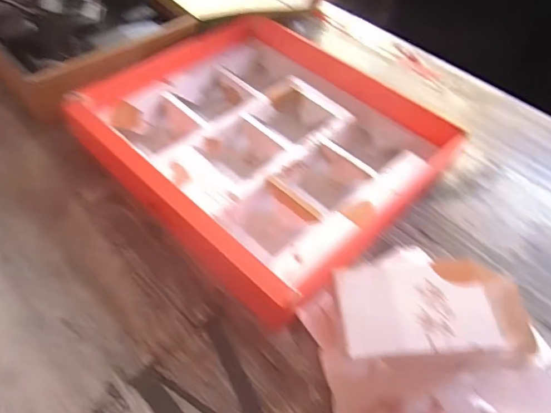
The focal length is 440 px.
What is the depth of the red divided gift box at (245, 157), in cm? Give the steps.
Opposite edges: (74, 91), (292, 318)
Physical size ≈ 40.3 cm
Apparent size = √((292 - 74)² + (318 - 91)²) = 315 px
Depth = focal length · physical size / apparent size = 440 · 40.3 / 315 = 56.3 cm
